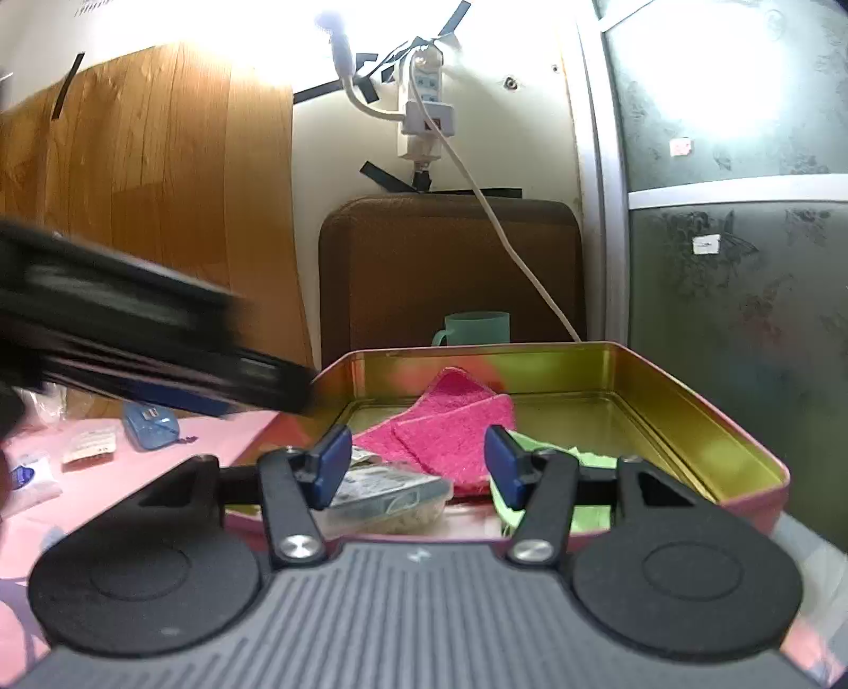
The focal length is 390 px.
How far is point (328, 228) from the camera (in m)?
0.42
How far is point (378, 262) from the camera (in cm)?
43.2
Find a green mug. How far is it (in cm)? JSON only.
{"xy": [475, 326], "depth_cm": 40.7}
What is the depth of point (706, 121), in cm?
28.1
